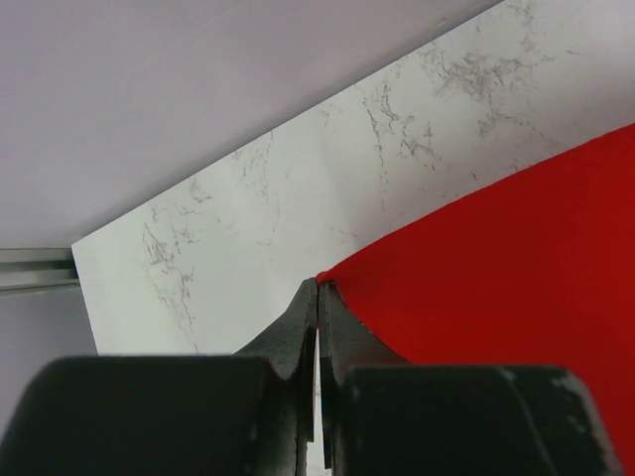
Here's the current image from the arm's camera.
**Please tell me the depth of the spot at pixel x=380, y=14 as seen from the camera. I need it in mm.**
About 178 mm

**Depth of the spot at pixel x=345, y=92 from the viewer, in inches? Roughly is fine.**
About 9 in

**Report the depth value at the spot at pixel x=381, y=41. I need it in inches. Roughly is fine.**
About 8 in

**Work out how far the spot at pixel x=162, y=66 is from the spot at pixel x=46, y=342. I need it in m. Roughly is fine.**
About 0.27 m

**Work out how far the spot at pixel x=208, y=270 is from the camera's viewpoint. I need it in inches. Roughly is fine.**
About 10 in

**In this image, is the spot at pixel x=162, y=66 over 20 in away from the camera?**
No

